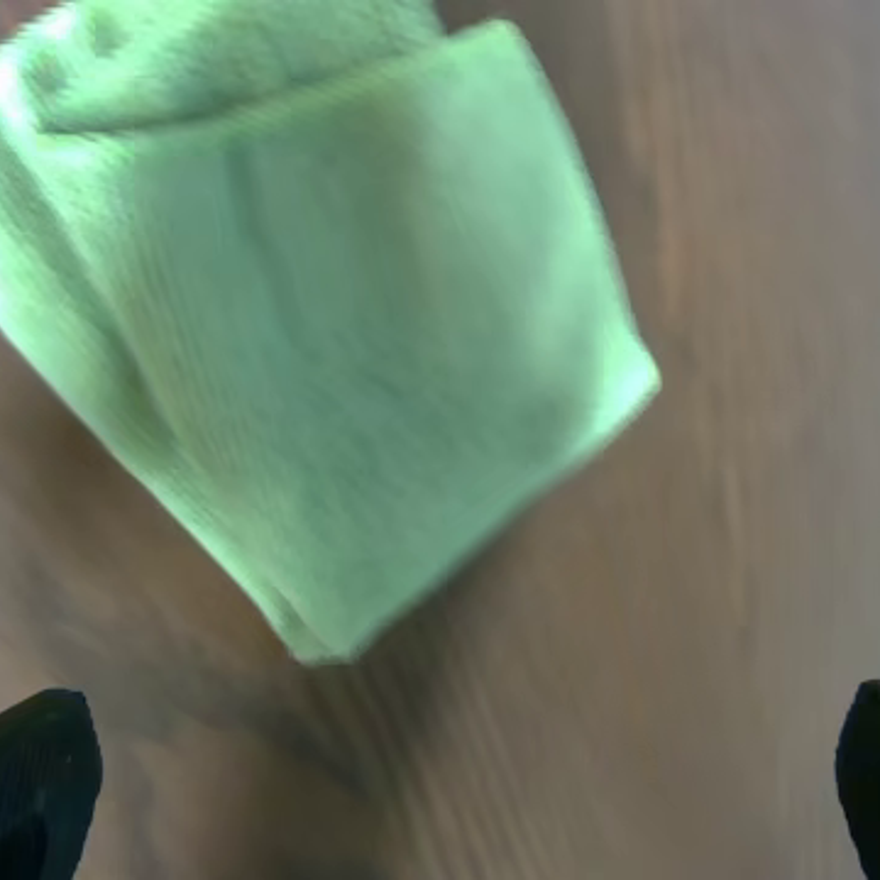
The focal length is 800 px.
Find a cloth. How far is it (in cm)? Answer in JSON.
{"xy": [248, 199], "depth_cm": 15.5}
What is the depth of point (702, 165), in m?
0.289
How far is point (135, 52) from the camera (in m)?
0.148
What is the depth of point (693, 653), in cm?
35.5
